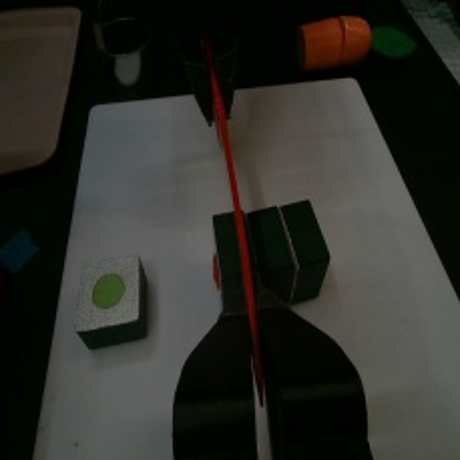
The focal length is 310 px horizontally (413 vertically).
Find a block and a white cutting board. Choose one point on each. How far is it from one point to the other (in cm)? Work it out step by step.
Block: at (111, 302), depth ≈ 17.6 cm
White cutting board: at (153, 181), depth ≈ 24.0 cm
Gap in the image plane ≈ 6.4 cm
Depth gap = 24.0 - 17.6 = 6.4 cm
Total distance = sqrt(gap in the image plane^2 + depth gap^2) = sqrt(6.4^2 + 6.4^2) = 9.1 cm
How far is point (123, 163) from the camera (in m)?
0.248
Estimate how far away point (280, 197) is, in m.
0.233
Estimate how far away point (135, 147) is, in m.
0.256
